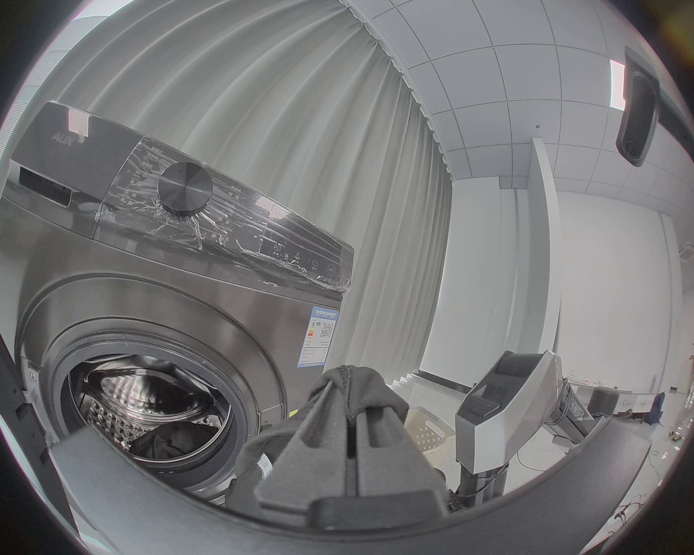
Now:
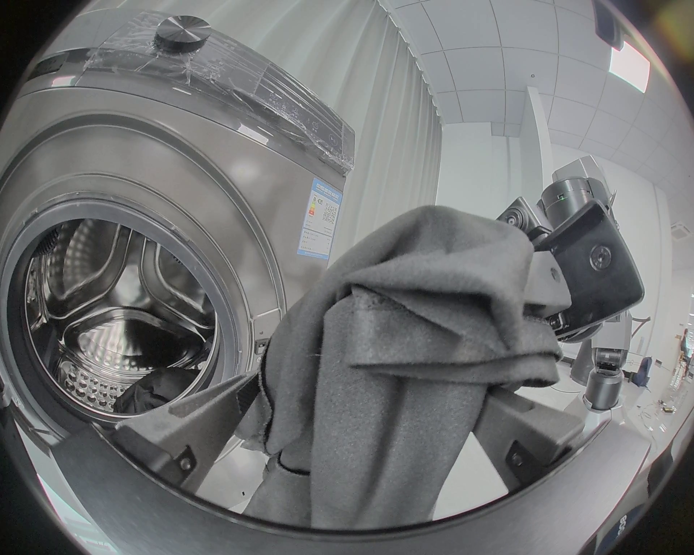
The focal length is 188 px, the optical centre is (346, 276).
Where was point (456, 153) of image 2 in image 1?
[465, 210]
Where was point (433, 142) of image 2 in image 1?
[443, 201]
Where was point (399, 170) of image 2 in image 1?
[408, 234]
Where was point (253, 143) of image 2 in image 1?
[258, 293]
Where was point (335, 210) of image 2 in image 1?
[332, 325]
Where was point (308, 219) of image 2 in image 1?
[307, 340]
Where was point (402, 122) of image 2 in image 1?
[412, 187]
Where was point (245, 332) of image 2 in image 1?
[254, 421]
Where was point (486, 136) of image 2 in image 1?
[494, 191]
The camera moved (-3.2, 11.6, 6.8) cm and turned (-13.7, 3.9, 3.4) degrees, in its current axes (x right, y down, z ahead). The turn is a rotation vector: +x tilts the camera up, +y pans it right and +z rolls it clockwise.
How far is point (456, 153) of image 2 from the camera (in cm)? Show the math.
In image 1: (465, 210)
Lens distortion: too large to triangulate
Depth by eye ~ 210.5 cm
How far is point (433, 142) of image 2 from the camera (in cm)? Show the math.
In image 1: (443, 201)
Lens distortion: too large to triangulate
Depth by eye ~ 185.9 cm
